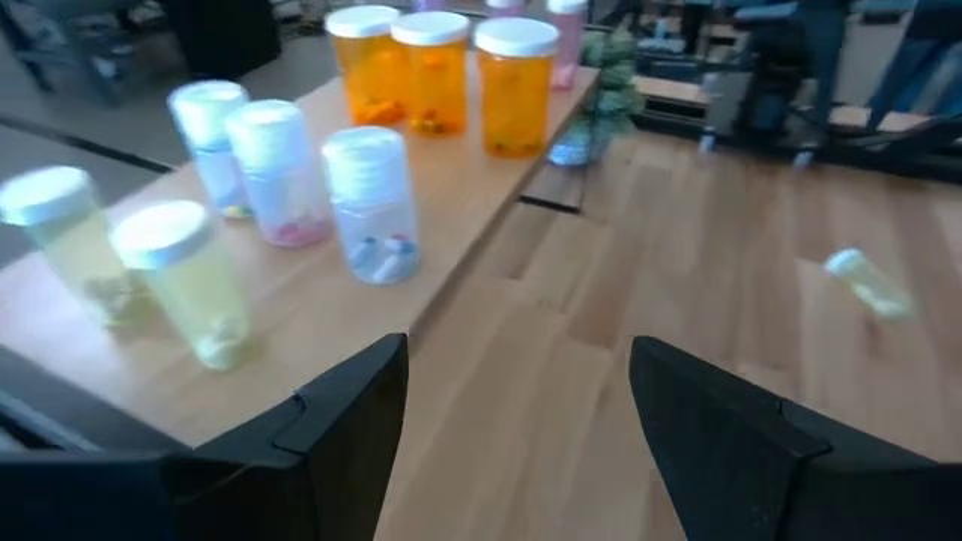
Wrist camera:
the yellow-green medicine bottle located at 166,242 vertical alignment error from the tool axis, hand camera (centimetres; count down as positive): -1.5
fingertip-to-white cap located at 45,194 distance (centimetres): 17.8
axial distance tip to the yellow-green medicine bottle located at 166,242 (centimetres): 4.3
